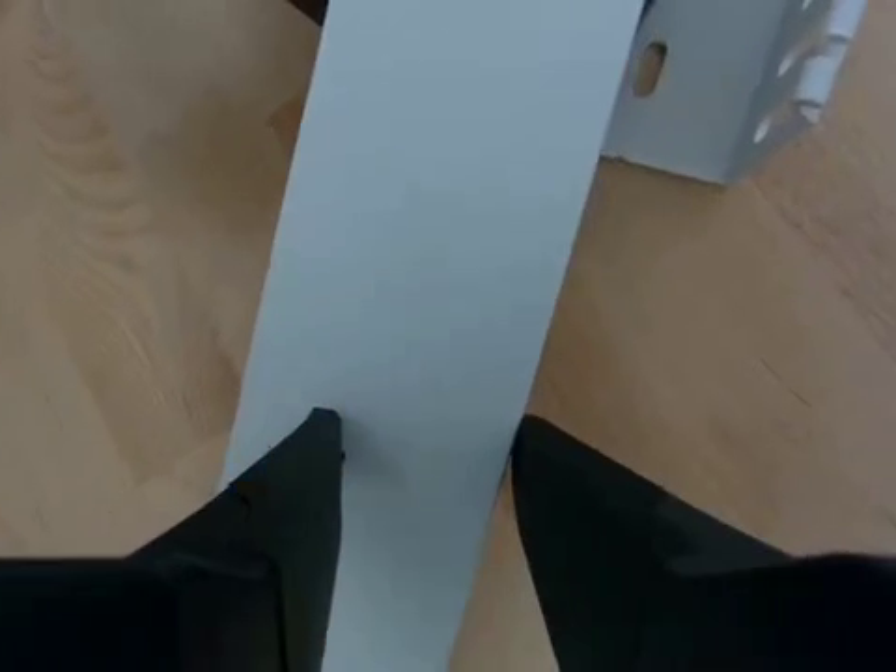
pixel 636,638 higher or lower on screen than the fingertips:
lower
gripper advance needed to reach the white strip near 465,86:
9 millimeters
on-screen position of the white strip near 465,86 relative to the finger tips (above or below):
above
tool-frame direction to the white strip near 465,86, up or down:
up
